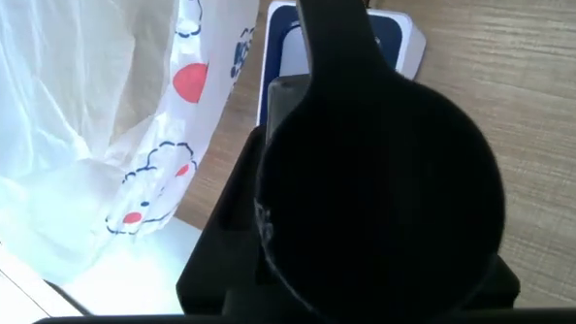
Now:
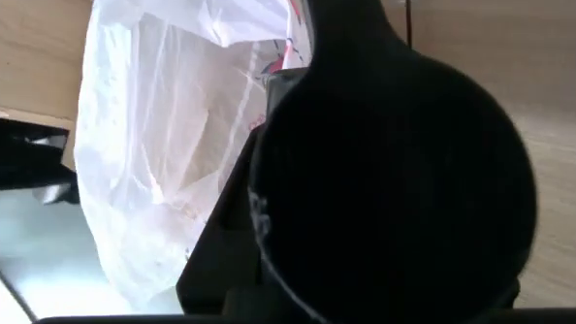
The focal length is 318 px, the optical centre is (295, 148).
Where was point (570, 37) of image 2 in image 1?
out of view
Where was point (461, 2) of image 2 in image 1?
out of view
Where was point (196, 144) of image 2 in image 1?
[125, 80]
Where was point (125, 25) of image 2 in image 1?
out of view
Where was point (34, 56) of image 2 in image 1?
out of view
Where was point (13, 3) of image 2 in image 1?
out of view
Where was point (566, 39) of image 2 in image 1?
out of view
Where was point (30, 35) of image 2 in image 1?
out of view
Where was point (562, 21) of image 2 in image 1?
out of view
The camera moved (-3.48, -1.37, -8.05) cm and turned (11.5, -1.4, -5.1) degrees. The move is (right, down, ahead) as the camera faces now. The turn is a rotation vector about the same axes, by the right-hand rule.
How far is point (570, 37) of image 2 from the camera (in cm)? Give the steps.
Match in image 1: out of view, so can't triangulate
Estimated depth ~ 26.7 cm
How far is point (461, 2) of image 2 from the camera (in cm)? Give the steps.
Match in image 1: out of view, so can't triangulate
Estimated depth ~ 31.6 cm
